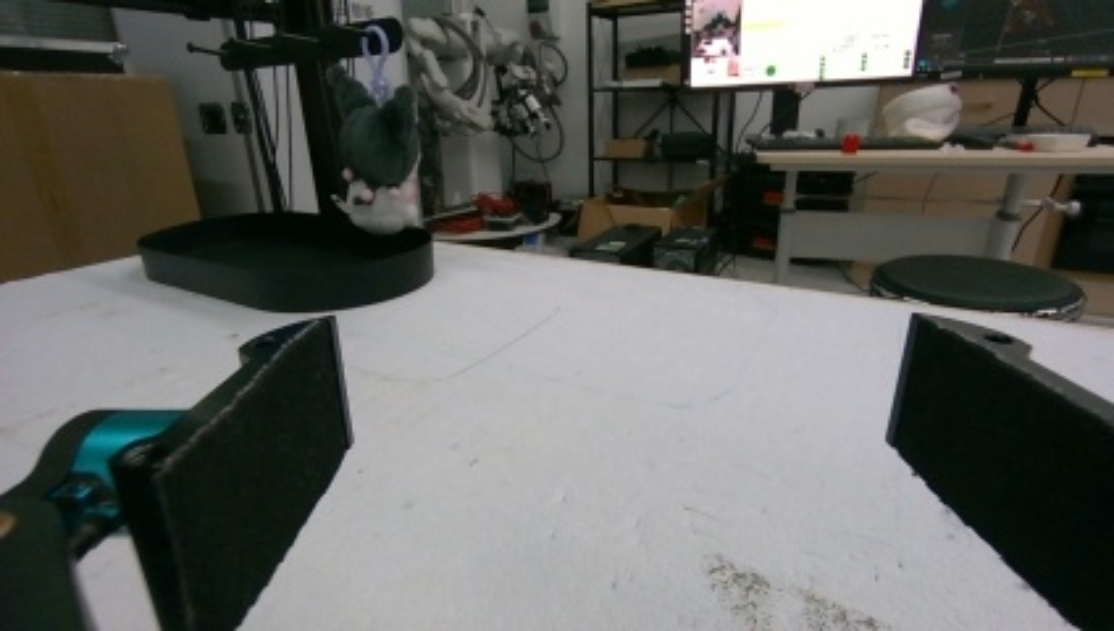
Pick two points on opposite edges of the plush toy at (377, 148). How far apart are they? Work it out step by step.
True size ≈ 6.2 cm
Edge pixels: (341, 151), (419, 145)
Apparent size = √((419 − 341)² + (151 − 145)²) = 78 px
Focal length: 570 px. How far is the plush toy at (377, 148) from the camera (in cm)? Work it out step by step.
Depth = focal length × true size ÷ apparent size = 570 × 6.2 ÷ 78 = 45.3 cm
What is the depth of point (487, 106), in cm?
283.4
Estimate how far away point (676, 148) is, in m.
2.864
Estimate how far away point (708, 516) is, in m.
0.195
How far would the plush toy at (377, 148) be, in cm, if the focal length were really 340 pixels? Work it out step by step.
Depth = focal length × true size ÷ apparent size = 340 × 6.2 ÷ 78 = 27.0 cm
